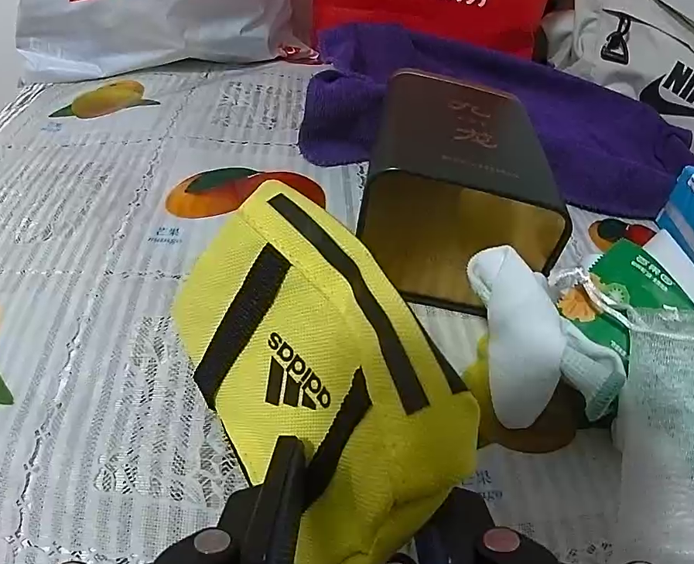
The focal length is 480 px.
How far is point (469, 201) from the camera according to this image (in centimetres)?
16.6

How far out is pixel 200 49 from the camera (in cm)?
34.9

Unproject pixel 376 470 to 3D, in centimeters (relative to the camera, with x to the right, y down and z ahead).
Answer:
(0.5, 3.3, 7.8)

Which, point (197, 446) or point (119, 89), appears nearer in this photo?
point (197, 446)

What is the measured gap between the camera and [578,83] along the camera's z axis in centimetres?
42.6

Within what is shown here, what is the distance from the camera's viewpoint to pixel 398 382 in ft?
0.263

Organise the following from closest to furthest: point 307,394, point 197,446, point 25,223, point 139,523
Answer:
point 307,394 → point 139,523 → point 197,446 → point 25,223

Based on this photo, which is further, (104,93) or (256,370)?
(104,93)

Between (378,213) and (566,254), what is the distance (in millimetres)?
133

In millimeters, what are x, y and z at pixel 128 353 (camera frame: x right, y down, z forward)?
(-82, 25, 164)

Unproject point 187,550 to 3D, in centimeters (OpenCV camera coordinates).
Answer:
(-2.6, 4.2, 6.4)

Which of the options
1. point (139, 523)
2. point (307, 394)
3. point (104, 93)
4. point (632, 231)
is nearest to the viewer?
point (307, 394)

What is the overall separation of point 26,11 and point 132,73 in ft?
0.399

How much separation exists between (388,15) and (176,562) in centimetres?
46.6

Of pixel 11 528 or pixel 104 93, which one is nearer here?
pixel 11 528

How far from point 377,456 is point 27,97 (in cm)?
42.1

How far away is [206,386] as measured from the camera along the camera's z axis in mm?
127

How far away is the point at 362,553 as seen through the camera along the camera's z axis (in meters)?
0.081

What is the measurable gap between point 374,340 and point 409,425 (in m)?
0.017

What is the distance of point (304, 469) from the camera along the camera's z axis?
3.57 inches

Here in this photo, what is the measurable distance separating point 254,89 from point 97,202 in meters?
0.171

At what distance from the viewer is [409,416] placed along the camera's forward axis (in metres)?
0.077

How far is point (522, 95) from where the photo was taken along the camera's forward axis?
0.420 metres
